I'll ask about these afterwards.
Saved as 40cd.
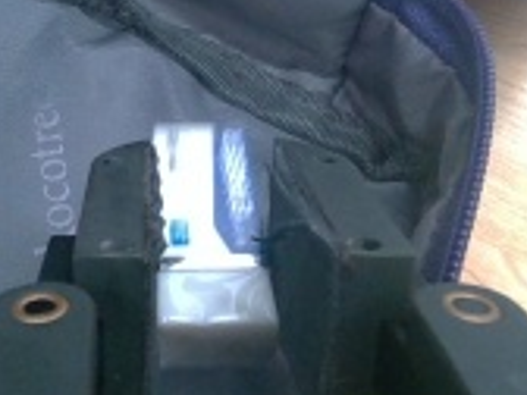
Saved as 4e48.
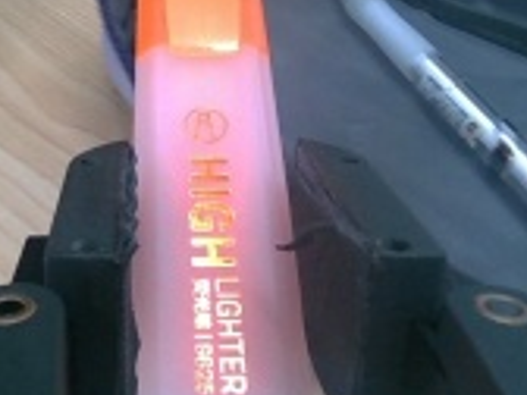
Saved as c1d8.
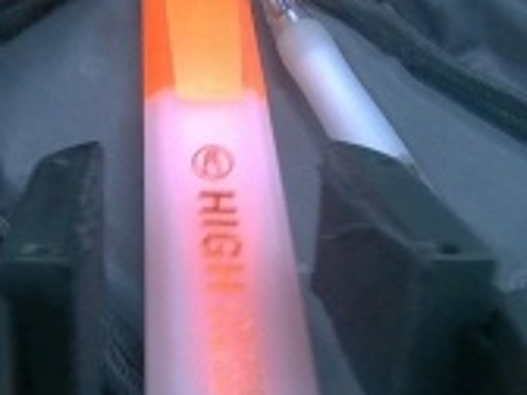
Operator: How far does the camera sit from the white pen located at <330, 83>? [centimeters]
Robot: roughly 14.2 cm
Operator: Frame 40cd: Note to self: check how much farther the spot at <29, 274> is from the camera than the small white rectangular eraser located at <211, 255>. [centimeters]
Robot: roughly 2.6 cm
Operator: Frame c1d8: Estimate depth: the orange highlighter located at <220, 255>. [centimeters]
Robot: roughly 9.5 cm
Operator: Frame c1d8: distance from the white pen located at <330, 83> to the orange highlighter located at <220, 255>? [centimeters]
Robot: roughly 6.0 cm
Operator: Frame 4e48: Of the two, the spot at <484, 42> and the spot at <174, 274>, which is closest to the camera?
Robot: the spot at <174, 274>
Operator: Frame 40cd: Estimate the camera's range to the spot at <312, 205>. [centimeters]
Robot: roughly 8.9 cm
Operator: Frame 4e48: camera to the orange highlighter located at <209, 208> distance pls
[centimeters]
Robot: roughly 9.4 cm
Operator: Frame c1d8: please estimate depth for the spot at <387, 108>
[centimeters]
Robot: roughly 14.9 cm
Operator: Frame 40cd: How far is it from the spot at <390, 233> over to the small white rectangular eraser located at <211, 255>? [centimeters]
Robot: roughly 2.8 cm
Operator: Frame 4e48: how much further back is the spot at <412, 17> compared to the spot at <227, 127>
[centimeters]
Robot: roughly 13.2 cm
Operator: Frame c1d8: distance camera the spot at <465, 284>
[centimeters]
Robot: roughly 7.6 cm
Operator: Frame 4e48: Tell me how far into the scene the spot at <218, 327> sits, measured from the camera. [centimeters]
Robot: roughly 8.6 cm
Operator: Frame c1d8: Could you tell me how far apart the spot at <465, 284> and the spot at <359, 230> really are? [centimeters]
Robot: roughly 1.6 cm
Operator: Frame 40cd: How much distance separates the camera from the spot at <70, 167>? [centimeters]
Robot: roughly 13.7 cm
